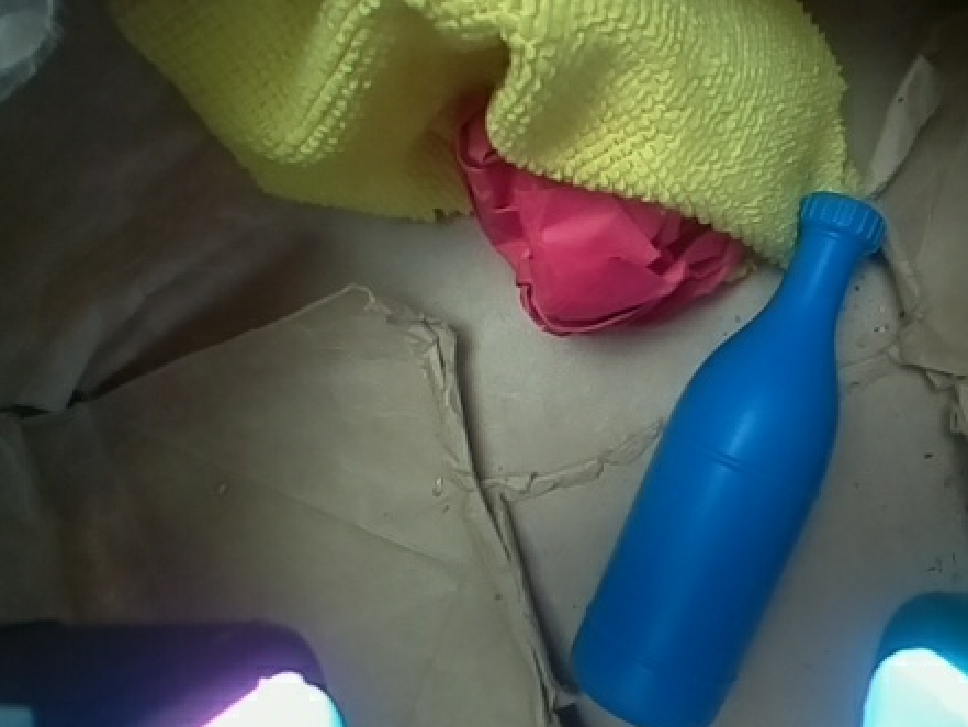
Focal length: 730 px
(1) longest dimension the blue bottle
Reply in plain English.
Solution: Roughly 117 millimeters at its longest.
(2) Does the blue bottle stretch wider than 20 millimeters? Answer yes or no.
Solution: yes
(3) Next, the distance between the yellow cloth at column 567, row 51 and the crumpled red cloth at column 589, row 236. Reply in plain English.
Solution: It's about 38 millimeters.
